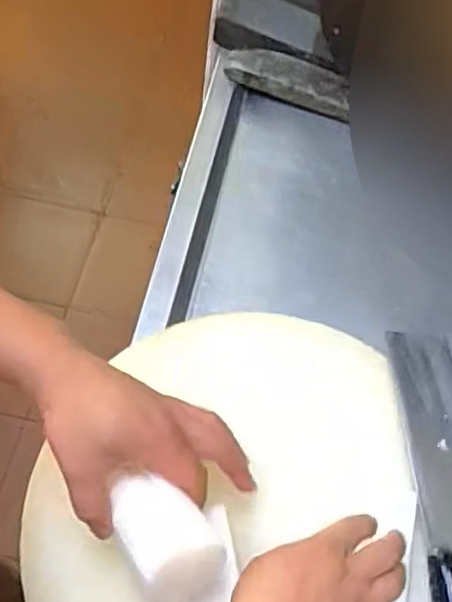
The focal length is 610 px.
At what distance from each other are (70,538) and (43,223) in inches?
56.89

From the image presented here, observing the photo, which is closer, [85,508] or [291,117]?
[85,508]

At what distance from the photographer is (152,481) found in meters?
0.42

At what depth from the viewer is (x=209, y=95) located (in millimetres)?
851

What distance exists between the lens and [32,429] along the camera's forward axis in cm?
137.2

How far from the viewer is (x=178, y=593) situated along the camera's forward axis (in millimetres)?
395

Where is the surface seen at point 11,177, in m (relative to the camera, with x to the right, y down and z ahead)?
(-0.601, -0.339, 1.809)

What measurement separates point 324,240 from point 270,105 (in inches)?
7.83

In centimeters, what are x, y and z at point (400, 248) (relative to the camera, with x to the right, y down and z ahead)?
(21.1, -6.1, 74.2)

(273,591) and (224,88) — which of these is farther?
(224,88)

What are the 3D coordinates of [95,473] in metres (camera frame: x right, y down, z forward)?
(-0.086, 0.115, 0.399)

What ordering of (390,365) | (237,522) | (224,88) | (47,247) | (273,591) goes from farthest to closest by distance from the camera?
(47,247), (224,88), (390,365), (237,522), (273,591)

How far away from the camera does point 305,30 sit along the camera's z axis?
804mm

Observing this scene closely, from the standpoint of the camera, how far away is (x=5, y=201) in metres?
1.79

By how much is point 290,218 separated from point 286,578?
0.49m

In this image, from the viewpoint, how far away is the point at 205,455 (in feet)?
1.49

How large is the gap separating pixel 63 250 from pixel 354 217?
119.0 cm

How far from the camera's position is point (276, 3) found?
82.8 centimetres

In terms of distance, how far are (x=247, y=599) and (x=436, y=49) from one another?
63.6 cm

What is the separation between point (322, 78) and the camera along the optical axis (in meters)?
0.81

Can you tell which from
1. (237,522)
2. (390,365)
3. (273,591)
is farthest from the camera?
(390,365)

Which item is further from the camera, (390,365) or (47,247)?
(47,247)

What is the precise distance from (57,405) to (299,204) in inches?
18.56
